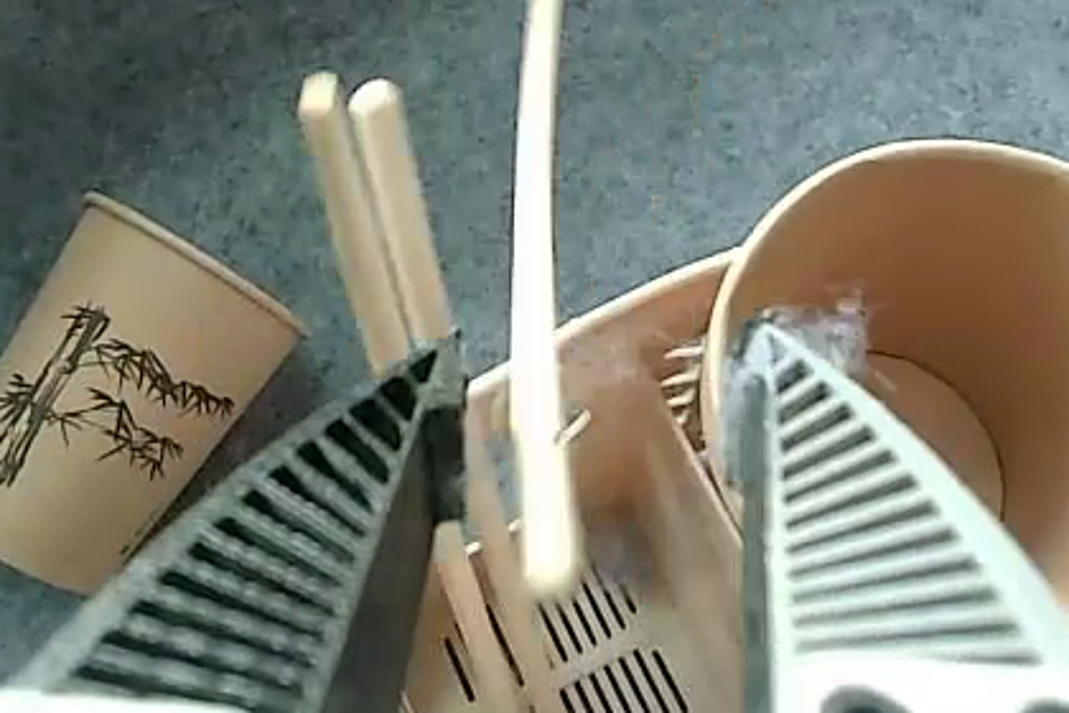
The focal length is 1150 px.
Estimate the printed cup near (x=97, y=403)'s real width, not how big it looks in the image.
(a) 6 cm
(b) 12 cm
Answer: a
For this image, determine the depth of the paper cup near (x=988, y=347).
(a) 46 cm
(b) 31 cm
(c) 21 cm
Answer: c
how long is the thing, the printed cup near (x=97, y=403)
(a) 14 cm
(b) 9 cm
(c) 21 cm
Answer: b
distance the printed cup near (x=97, y=403) and the paper cup near (x=988, y=347)
(a) 35 cm
(b) 21 cm
Answer: b
